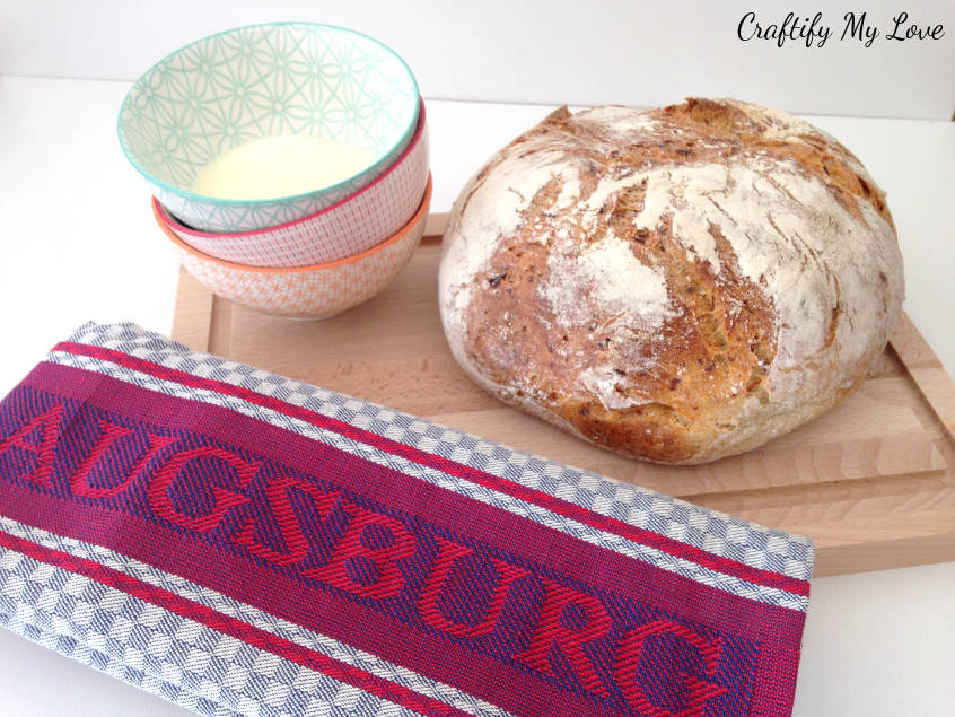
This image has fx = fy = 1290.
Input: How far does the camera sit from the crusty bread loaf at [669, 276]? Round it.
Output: 0.53 meters.
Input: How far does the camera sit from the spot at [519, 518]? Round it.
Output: 0.50 meters.
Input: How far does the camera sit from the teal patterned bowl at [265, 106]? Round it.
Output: 0.63 meters.
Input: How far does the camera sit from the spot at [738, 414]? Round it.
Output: 0.53 meters.
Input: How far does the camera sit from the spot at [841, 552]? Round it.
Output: 0.54 meters.
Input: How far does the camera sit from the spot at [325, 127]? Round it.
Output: 0.63 meters.
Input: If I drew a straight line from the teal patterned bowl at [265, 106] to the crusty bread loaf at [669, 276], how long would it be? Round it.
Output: 0.23 meters.
